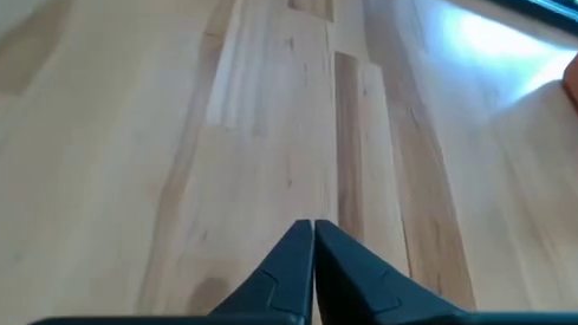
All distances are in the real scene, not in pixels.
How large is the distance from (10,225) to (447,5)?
0.466 metres

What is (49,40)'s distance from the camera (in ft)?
0.725

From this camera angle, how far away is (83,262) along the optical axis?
0.160 m

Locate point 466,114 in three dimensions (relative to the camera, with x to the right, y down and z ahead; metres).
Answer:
(0.152, -0.041, 0.331)

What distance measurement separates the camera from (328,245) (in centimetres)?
8.7

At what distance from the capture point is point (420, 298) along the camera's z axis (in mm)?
63

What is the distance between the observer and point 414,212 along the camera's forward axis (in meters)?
0.245

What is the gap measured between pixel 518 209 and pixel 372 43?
0.180 meters

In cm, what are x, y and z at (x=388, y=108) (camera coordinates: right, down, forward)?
(7.6, -4.2, 29.8)

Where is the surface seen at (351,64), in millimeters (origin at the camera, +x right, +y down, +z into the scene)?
(51, -79, 314)

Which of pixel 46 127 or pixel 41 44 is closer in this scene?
pixel 46 127

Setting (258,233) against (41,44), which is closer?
(258,233)

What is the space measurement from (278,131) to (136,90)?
0.088 meters

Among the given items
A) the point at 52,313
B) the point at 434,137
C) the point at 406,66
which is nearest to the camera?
the point at 52,313

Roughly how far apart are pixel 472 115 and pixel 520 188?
0.073 metres

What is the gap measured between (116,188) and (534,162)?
0.323 metres

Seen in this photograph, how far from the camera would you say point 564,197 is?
31.1 cm

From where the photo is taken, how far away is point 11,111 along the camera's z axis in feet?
0.617

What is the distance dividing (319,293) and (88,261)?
0.382 feet

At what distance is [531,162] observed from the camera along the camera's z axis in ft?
1.061

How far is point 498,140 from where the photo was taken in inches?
12.82

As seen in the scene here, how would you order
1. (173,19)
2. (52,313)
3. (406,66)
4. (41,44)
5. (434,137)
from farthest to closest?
(406,66), (434,137), (173,19), (41,44), (52,313)
